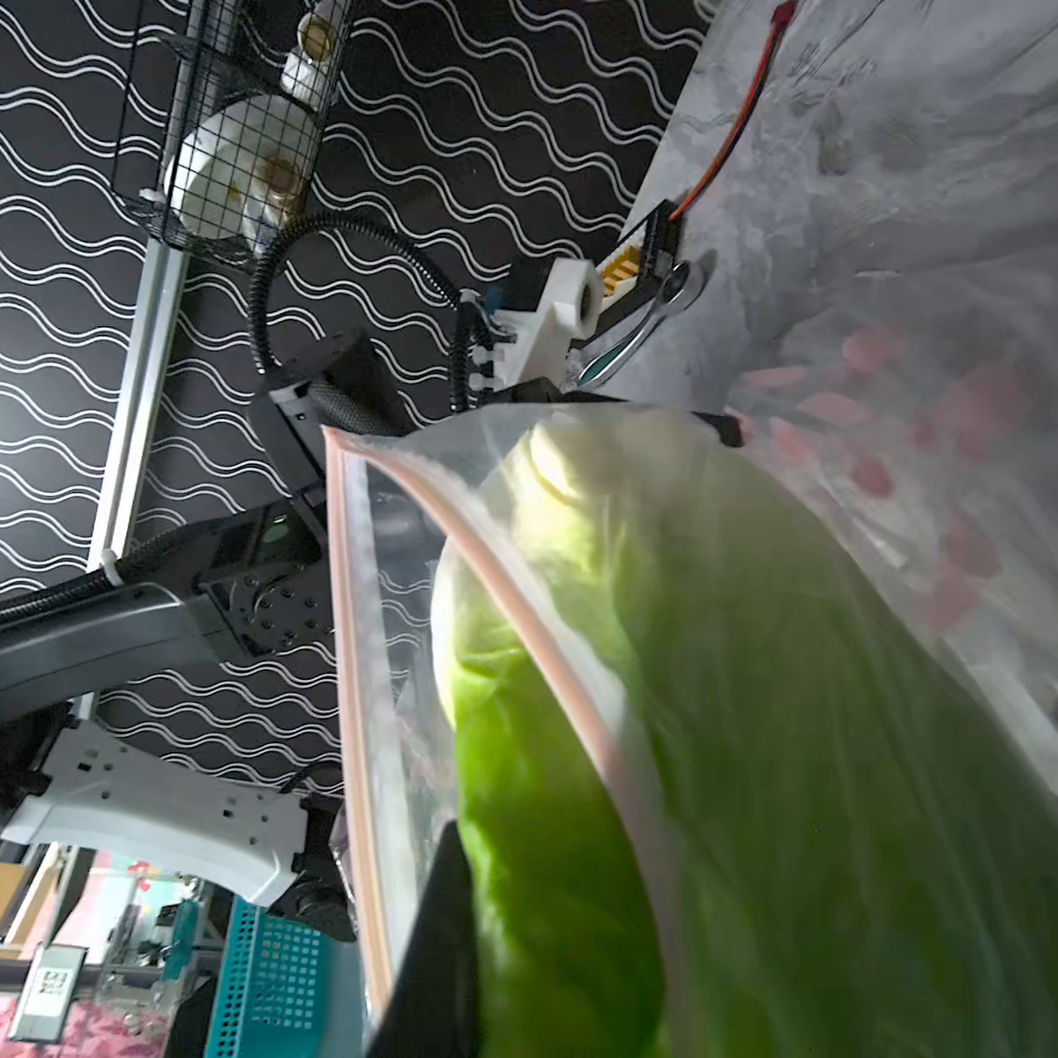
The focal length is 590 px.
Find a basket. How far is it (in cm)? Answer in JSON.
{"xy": [271, 989], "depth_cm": 73.1}
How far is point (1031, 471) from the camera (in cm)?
20.5
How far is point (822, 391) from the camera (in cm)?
29.8
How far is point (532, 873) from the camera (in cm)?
7.4
